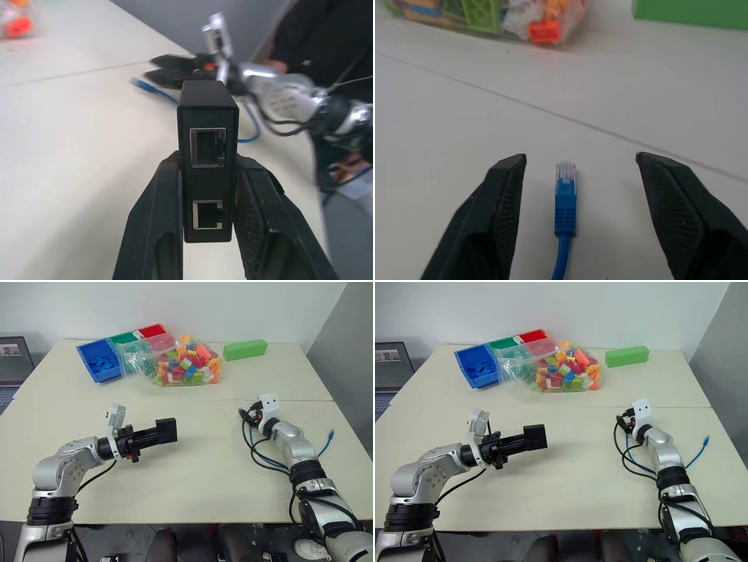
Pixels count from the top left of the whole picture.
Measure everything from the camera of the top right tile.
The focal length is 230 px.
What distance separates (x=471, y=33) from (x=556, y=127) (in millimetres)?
207

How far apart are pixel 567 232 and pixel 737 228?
7.2 centimetres

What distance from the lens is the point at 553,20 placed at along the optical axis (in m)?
0.244

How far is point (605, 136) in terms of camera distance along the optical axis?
0.170 metres

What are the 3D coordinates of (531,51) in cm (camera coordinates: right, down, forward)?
(-3.1, -10.3, 26.7)

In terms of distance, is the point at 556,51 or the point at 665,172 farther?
the point at 556,51

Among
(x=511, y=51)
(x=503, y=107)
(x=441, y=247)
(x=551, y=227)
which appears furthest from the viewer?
(x=511, y=51)

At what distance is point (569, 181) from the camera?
0.423 feet

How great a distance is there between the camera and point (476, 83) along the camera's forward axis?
8.70 inches

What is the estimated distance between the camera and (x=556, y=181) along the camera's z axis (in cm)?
13.2

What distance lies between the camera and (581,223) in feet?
0.390

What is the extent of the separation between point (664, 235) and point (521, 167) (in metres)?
0.055

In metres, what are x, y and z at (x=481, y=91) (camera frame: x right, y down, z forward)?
(-0.072, -0.045, 0.214)

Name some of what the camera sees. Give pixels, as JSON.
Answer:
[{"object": "blue Ethernet cable", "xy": [566, 199]}]

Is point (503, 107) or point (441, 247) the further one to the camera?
point (503, 107)

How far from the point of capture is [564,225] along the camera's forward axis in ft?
0.370

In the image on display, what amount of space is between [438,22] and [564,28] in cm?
18.6

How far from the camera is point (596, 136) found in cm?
17.0
